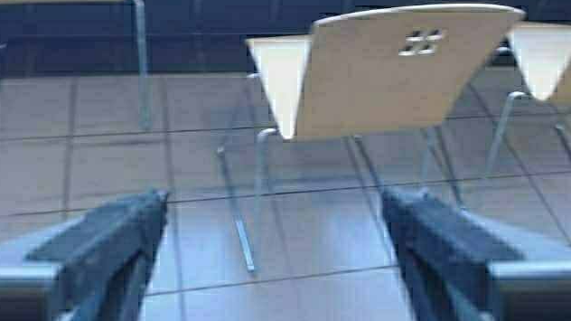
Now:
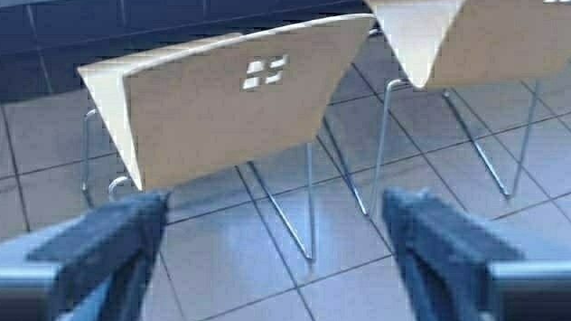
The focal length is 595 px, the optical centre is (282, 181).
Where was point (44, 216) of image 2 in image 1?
[186, 166]
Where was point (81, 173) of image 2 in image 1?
[219, 138]
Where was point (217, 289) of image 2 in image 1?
[324, 255]
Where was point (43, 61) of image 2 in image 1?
[199, 43]
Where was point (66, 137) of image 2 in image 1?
[211, 107]
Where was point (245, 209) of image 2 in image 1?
[354, 193]
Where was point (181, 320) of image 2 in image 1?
[289, 274]
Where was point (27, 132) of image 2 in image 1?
[179, 98]
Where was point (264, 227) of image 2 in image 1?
[369, 211]
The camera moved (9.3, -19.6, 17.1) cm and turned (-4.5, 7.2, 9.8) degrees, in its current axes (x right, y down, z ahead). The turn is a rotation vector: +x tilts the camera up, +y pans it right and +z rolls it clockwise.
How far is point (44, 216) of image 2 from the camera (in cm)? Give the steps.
Same point in image 1: (186, 166)
Lens distortion: small
Corrected for the turn = (186, 166) rotated by (4.5, -7.2, -9.8) degrees = (102, 142)
Parallax in y = 142 - 216 = -74 px
Pixels from centre = 142 - 181 = -39 px
Depth = (focal length * move down - pixels from centre * move ahead) / parallax = (595 * (-19.6) - (-39) * 17.1) / (-74) = (-11662 - (-666.9)) / (-74) = -10995.1 / (-74) = 148.6 cm
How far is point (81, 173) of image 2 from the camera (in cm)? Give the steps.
Same point in image 1: (219, 138)
Lens distortion: small
Corrected for the turn = (219, 138) rotated by (4.5, -7.2, -9.8) degrees = (131, 108)
Parallax in y = 108 - 173 = -65 px
Pixels from centre = 108 - 181 = -73 px
Depth = (focal length * move down - pixels from centre * move ahead) / parallax = (595 * (-19.6) - (-73) * 17.1) / (-65) = (-11662 - (-1248.3)) / (-65) = -10413.7 / (-65) = 160.2 cm
